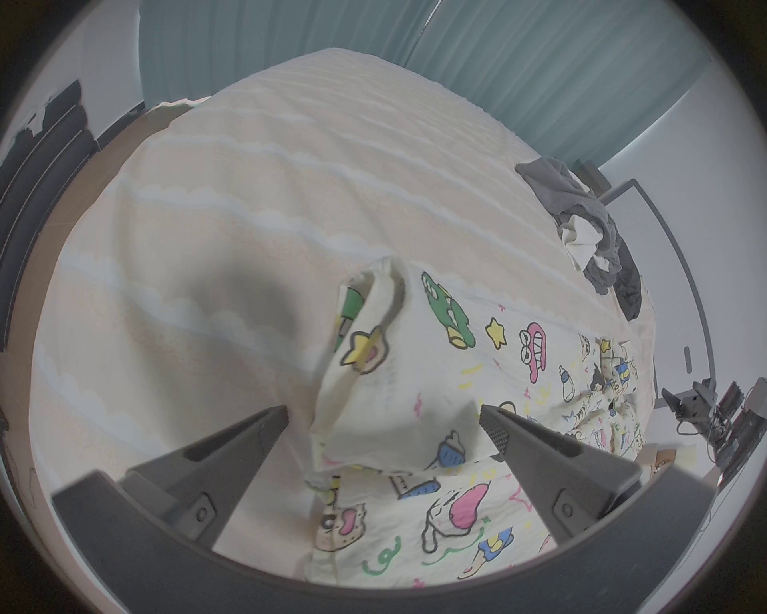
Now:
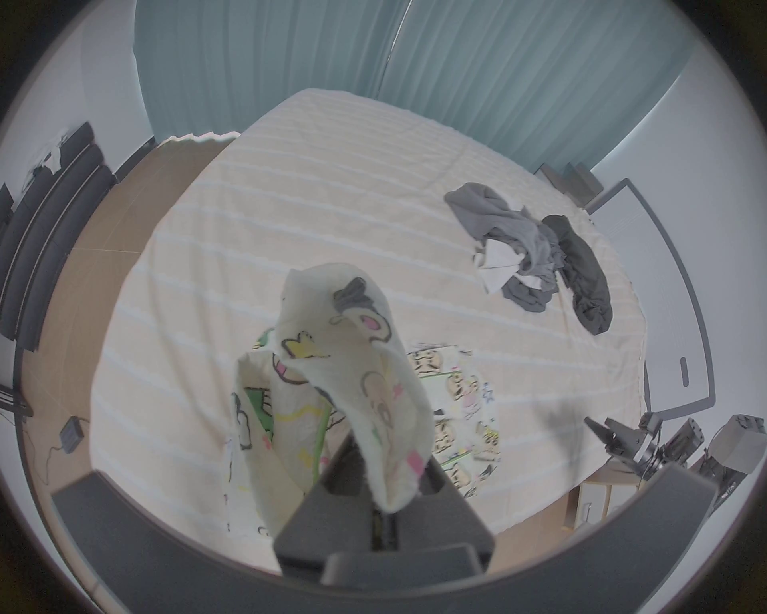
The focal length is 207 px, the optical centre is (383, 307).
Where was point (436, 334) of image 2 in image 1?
[568, 309]
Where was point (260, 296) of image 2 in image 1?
[379, 230]
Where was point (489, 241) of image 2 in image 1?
[575, 217]
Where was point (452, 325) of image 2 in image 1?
[572, 300]
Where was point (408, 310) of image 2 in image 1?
[545, 279]
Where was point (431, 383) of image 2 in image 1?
[588, 365]
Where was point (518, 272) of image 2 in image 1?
[595, 253]
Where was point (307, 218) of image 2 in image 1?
[408, 146]
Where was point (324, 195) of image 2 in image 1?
[415, 129]
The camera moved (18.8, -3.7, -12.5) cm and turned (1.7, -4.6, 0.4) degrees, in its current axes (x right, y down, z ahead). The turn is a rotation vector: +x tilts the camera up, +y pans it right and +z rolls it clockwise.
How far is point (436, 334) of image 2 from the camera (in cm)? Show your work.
In image 1: (568, 309)
Lens distortion: too large to triangulate
Depth by eye ≈ 33.2 cm
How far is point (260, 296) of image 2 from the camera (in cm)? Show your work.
In image 1: (379, 230)
Lens distortion: too large to triangulate
Depth by eye ≈ 27.5 cm
